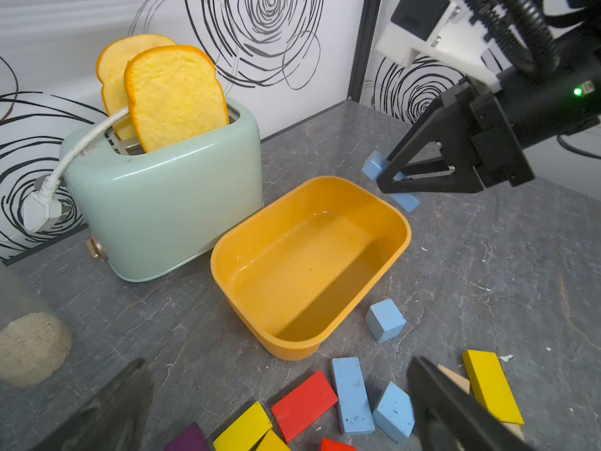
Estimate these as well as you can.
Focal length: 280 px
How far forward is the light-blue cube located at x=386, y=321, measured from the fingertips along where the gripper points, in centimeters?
Approx. 16 centimeters.
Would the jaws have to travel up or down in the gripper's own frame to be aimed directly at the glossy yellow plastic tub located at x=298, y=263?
In the end effector's frame, pointing straight at the glossy yellow plastic tub located at x=298, y=263 requires the gripper to move down.
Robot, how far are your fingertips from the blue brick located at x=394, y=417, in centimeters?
I'd put it at 22 centimeters.
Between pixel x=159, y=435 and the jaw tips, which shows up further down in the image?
In the image, pixel x=159, y=435 appears further down.
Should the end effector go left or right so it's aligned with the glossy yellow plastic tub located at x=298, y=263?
Right for the glossy yellow plastic tub located at x=298, y=263.
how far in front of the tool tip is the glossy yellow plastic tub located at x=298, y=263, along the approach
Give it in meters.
About 0.25 meters, forward only.
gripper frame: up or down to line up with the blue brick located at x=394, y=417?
In the tool frame, the vertical direction toward the blue brick located at x=394, y=417 is down.
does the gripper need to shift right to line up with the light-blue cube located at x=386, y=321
yes
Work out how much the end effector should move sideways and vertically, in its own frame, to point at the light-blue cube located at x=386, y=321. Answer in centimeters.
To center the light-blue cube located at x=386, y=321 on the tool axis, the gripper moves 12 centimeters to the right and 16 centimeters down.
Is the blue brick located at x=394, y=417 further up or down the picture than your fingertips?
The blue brick located at x=394, y=417 is further down in the picture.
